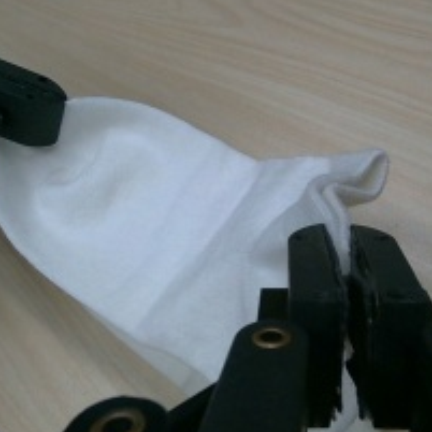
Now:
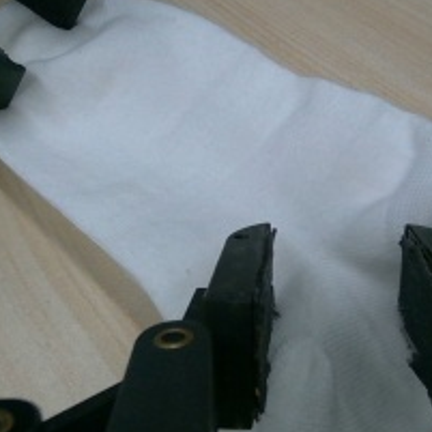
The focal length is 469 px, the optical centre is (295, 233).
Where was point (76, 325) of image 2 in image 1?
hidden
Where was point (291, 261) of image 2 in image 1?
hidden
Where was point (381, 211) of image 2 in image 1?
hidden
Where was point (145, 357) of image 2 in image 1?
on the gripper
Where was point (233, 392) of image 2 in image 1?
on the gripper
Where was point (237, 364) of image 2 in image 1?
on the gripper
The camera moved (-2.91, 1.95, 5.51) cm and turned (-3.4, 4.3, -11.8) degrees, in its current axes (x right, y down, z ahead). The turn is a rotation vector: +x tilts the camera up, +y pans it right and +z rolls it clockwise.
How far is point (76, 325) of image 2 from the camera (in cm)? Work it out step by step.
Same point in image 1: hidden, so can't triangulate
Depth by eye ≈ 11.9 cm
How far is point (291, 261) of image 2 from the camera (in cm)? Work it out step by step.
Same point in image 1: hidden, so can't triangulate
Depth by eye ≈ 10.3 cm
